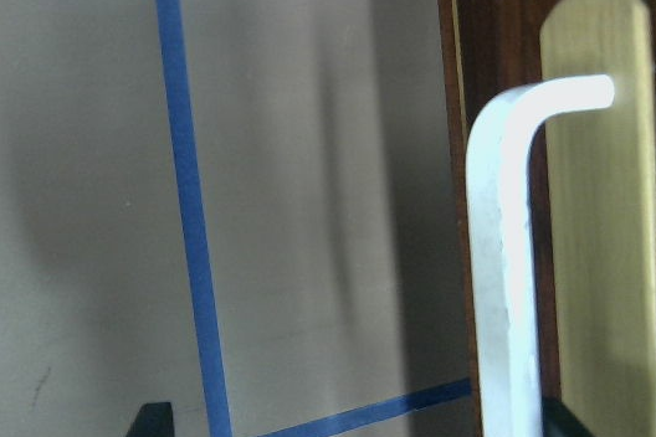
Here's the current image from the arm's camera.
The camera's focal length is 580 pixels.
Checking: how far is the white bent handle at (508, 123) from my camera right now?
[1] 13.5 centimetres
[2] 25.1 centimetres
[1] 13.5 centimetres
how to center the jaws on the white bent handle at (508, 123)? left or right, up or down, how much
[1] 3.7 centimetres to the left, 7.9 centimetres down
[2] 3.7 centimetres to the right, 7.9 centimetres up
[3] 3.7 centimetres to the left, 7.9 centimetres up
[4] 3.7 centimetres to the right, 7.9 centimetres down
[2] 3.7 centimetres to the right, 7.9 centimetres up
